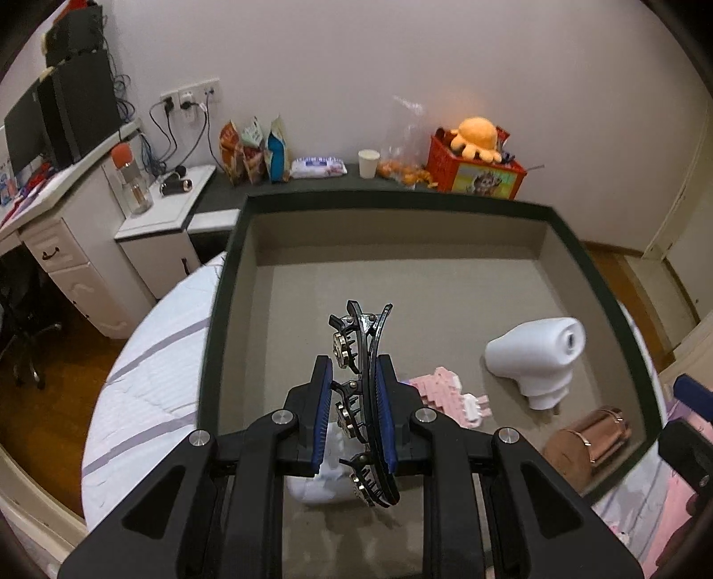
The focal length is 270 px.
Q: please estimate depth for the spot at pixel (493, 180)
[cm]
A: approximately 80.8 cm
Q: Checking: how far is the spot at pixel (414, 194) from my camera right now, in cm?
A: approximately 19.5 cm
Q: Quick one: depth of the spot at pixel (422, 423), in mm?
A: approximately 73 mm
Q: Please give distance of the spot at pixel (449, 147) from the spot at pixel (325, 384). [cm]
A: approximately 97.0 cm
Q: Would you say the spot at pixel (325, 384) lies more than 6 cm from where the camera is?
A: yes
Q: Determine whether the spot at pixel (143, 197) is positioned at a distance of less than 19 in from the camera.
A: no
